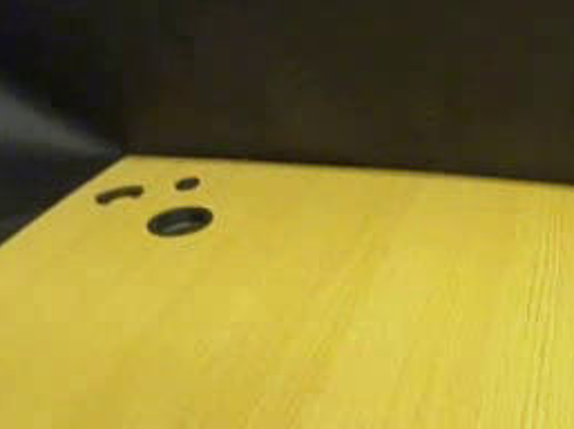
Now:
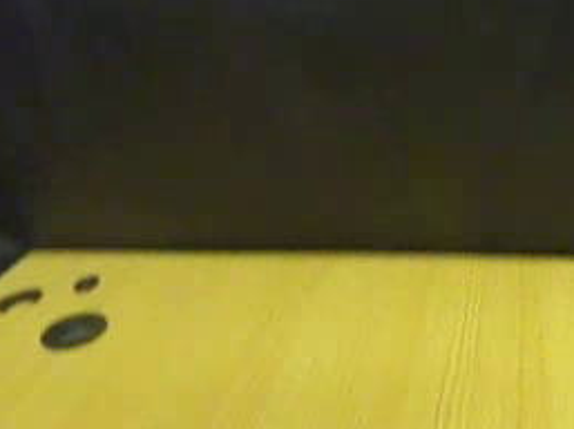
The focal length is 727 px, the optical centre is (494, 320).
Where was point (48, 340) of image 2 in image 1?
[153, 228]
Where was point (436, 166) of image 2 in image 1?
[534, 100]
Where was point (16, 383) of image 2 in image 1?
[120, 265]
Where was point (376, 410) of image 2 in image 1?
[473, 301]
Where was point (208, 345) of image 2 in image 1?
[312, 242]
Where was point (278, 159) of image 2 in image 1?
[389, 83]
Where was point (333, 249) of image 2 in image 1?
[427, 170]
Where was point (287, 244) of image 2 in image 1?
[384, 163]
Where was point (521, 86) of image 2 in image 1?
out of view
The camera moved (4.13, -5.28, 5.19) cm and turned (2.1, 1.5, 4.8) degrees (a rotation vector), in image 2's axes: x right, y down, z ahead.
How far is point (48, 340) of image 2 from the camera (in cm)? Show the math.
Same point in image 1: (153, 228)
Lens distortion: too large to triangulate
Depth by eye ≈ 46.0 cm
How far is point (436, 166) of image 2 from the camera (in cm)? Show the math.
Same point in image 1: (534, 100)
Lens distortion: too large to triangulate
Depth by eye ≈ 49.0 cm
